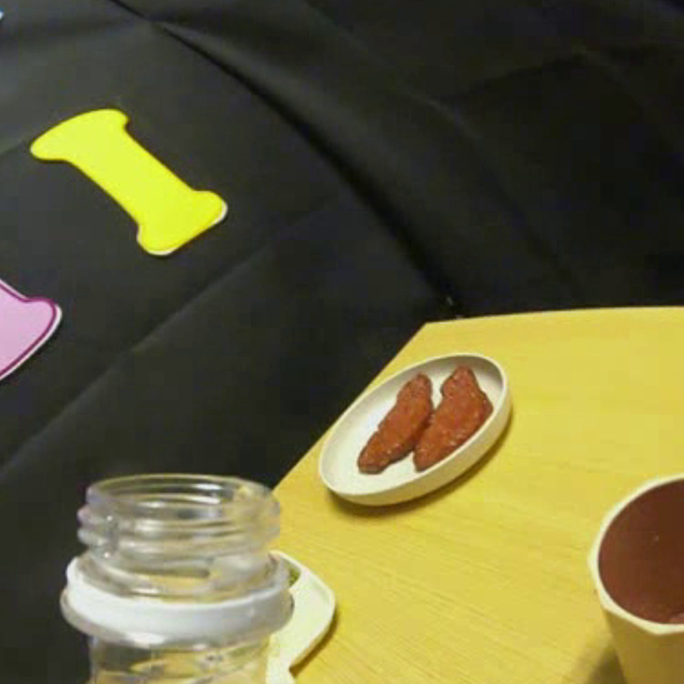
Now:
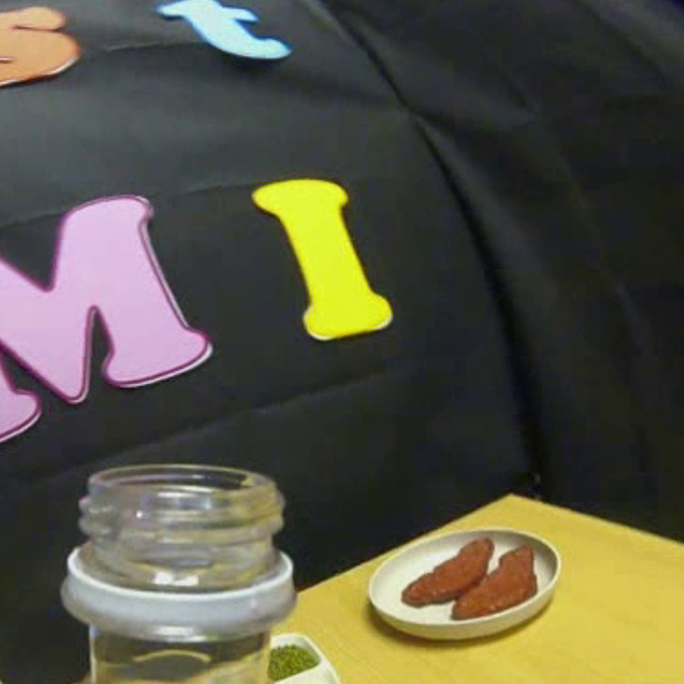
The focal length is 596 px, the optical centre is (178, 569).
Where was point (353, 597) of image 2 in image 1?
[310, 488]
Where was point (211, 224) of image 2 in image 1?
[2, 195]
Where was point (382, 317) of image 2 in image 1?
[217, 209]
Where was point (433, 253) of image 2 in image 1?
[237, 132]
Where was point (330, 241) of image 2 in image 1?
[128, 160]
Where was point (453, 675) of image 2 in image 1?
[442, 531]
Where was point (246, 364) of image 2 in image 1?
[102, 309]
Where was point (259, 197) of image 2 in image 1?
[37, 150]
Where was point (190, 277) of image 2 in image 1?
[3, 251]
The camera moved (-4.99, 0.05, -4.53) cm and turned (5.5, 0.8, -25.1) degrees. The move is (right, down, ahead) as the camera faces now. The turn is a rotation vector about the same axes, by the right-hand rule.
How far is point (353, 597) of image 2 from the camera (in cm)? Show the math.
Same point in image 1: (310, 488)
Lens distortion: too large to triangulate
Estimated depth: about 64.3 cm
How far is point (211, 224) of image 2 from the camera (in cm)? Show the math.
Same point in image 1: (2, 195)
Lens distortion: too large to triangulate
Estimated depth: about 70.2 cm
